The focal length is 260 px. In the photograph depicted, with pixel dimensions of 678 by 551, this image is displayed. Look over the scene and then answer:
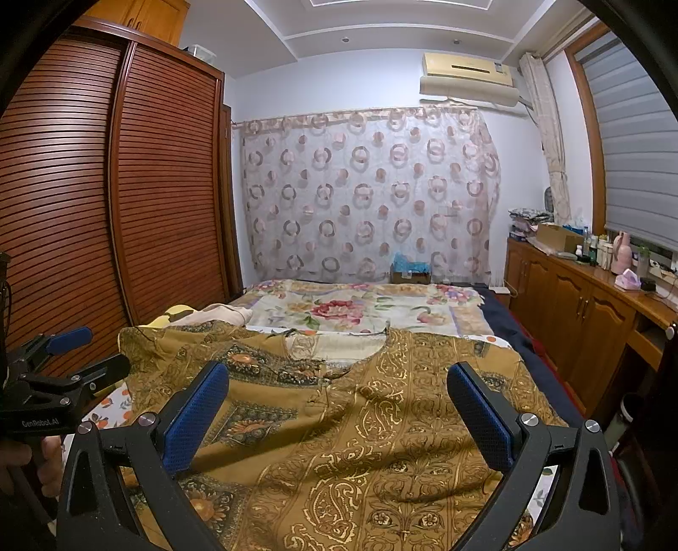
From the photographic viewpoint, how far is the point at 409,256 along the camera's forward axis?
2.10 meters

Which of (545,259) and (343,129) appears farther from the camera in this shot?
(343,129)

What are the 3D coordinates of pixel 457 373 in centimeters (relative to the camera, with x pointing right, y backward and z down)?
(5.1, -10.1, 3.6)

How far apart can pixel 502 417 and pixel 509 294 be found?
2219 millimetres

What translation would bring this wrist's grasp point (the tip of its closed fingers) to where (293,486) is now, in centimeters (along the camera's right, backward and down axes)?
(-4.4, -6.7, 15.0)

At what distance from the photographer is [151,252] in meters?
0.86

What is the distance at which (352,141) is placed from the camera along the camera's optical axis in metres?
1.89

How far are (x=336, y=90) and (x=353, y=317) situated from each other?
190.3 cm

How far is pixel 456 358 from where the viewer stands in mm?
402

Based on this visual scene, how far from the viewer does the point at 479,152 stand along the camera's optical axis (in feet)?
5.52

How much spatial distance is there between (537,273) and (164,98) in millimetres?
2345

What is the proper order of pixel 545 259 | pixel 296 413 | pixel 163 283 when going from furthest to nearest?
pixel 545 259 > pixel 163 283 > pixel 296 413

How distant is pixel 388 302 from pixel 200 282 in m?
0.96

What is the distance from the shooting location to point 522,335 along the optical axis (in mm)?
860

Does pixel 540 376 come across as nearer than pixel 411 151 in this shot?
Yes

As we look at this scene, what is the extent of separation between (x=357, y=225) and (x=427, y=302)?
1059 millimetres

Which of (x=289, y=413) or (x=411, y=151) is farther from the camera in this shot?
(x=411, y=151)

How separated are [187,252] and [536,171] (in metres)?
2.61

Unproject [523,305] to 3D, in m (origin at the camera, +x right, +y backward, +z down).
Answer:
(1.401, -1.633, 0.120)

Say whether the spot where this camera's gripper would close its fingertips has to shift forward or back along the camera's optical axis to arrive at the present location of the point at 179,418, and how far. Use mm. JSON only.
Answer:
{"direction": "back", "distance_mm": 61}

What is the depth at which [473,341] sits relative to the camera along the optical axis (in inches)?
17.34

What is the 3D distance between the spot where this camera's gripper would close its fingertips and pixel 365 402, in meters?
0.22

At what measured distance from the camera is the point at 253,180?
2.13 meters

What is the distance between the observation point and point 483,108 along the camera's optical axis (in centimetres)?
155.2

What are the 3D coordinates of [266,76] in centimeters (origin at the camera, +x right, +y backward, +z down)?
(-67.6, -179.5, -201.4)

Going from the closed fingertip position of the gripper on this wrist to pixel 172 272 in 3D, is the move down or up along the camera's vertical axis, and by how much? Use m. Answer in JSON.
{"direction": "up", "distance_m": 0.112}

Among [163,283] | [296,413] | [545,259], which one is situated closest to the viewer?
[296,413]
